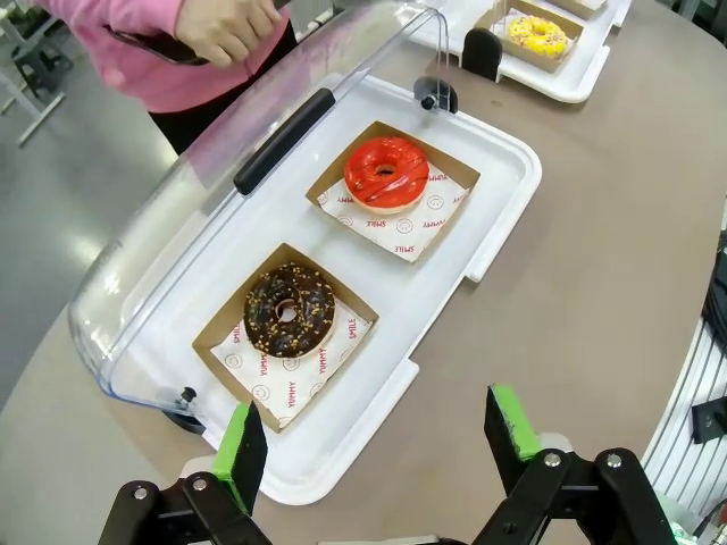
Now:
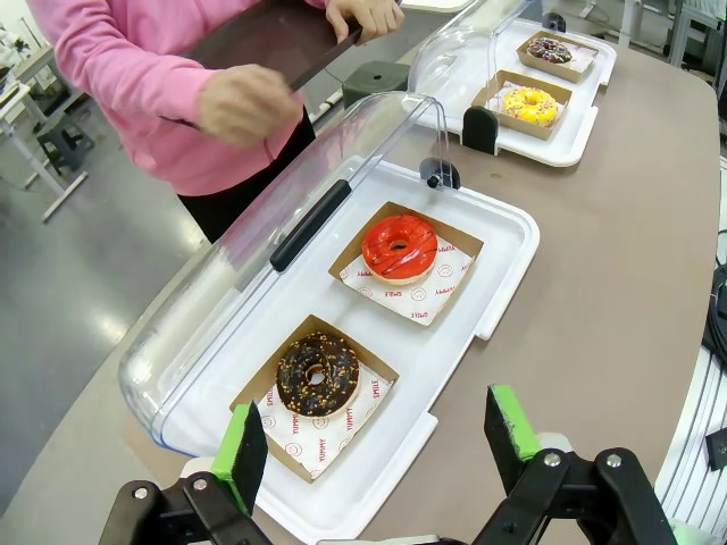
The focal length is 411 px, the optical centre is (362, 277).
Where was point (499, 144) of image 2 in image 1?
[501, 71]
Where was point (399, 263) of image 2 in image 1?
[384, 191]
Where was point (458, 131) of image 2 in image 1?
[458, 52]
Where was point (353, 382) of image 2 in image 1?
[328, 321]
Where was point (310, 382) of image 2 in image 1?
[281, 318]
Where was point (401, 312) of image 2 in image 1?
[384, 245]
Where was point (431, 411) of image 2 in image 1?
[412, 357]
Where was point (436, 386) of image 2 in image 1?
[419, 330]
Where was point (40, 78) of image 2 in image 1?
[20, 2]
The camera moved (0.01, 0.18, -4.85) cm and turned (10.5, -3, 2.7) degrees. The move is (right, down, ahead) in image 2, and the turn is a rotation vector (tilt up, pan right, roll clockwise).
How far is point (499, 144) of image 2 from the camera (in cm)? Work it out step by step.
In image 1: (501, 71)
Lens distortion: too large to triangulate
Depth by eye ~ 56.5 cm
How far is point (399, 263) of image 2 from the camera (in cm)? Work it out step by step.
In image 1: (384, 191)
Lens distortion: small
Without the rotation = (384, 191) rotated by (-10.5, 3, -2.7) degrees = (403, 266)
Disparity in x = 403 - 399 = 4 px, too small to triangulate
Depth by eye ~ 47.6 cm
